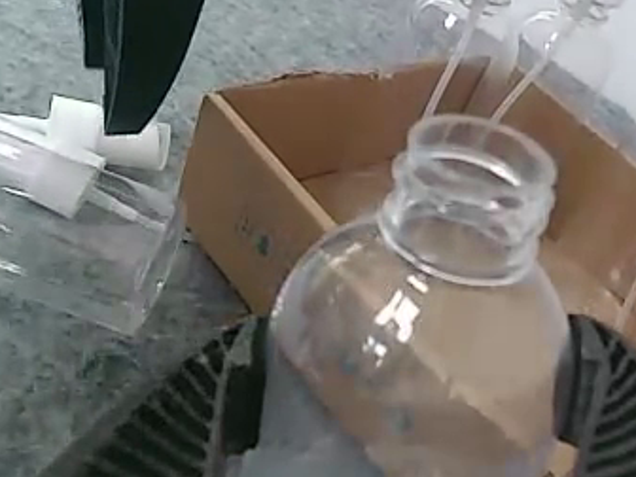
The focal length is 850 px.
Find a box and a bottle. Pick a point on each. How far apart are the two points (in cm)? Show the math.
Box: pixel (322, 129), depth ≈ 32.8 cm
Bottle: pixel (419, 332), depth ≈ 12.0 cm
Offset across the image ≈ 5.0 cm
Depth offset = 32.8 − 12.0 = 20.8 cm
Distance = √(offset across the image² + depth offset²) = √(5.0² + 20.8²) = 21.4 cm
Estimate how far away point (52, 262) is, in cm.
26.8
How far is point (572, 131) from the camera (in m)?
0.35
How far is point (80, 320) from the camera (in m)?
0.26
